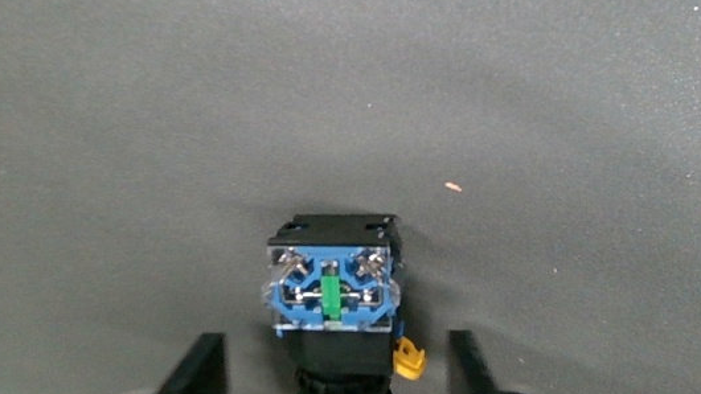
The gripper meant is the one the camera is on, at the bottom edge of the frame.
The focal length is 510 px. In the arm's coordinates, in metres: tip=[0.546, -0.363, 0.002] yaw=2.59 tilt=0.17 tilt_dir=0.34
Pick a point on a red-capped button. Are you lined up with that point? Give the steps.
Red-capped button: pixel (336, 320)
Going straight down, the gripper lands at: (338, 375)
Gap right in the picture ≈ 0.005 m
Gap up in the picture ≈ 0.032 m
Picture right, in the arm's axes = (cos(yaw), sin(yaw)) = (cos(2.59), sin(2.59)) = (-0.852, 0.524)
Picture up, in the arm's axes = (-sin(yaw), cos(yaw)) = (-0.524, -0.852)
Move = gap right · picture right + gap up · picture up = 0.005 · (-0.852, 0.524) + 0.032 · (-0.524, -0.852) = (-0.021, -0.025) m
Target = tip + move = (0.546, -0.363) + (-0.021, -0.025) = (0.525, -0.388) m
Length of the move = √((-0.021)² + (-0.025)²) = 0.033 m
Lined up (within 0.02 m)? 0.033 ≥ 0.02, so no
